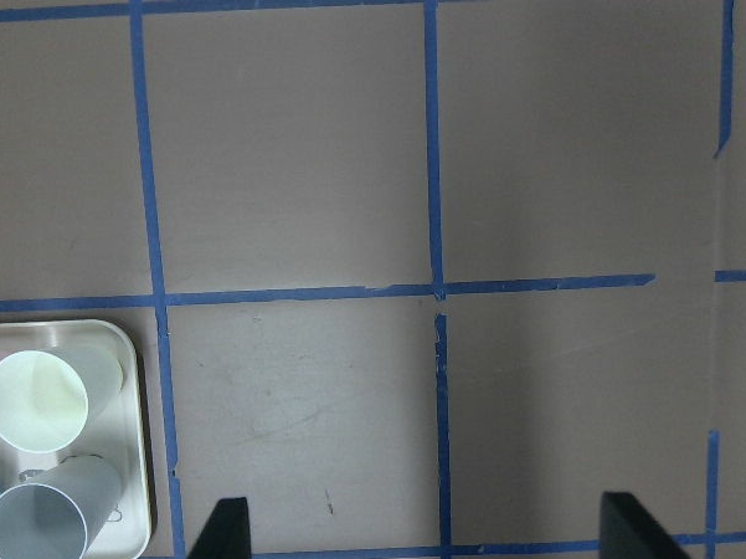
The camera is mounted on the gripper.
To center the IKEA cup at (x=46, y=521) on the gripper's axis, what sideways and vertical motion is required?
Aligning the claw with the IKEA cup at (x=46, y=521) in the tool frame takes 27.8 centimeters to the left and 15.1 centimeters down.

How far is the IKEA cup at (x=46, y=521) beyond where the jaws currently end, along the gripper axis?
Moving straight along its axis, the tool tip reaches the level of the IKEA cup at (x=46, y=521) after 28.6 centimeters.

